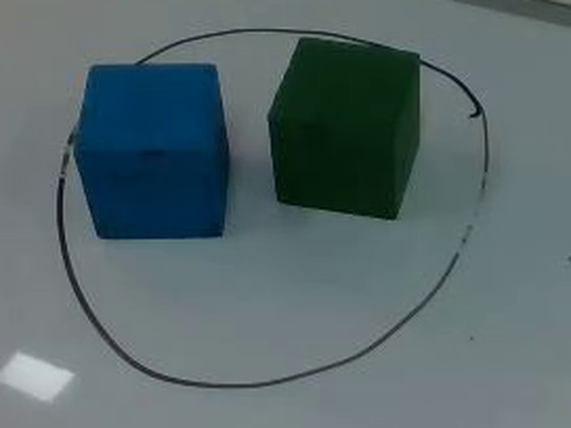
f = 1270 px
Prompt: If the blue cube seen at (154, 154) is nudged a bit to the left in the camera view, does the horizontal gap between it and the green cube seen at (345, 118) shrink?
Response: No.

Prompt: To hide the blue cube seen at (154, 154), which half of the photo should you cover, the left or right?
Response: Left.

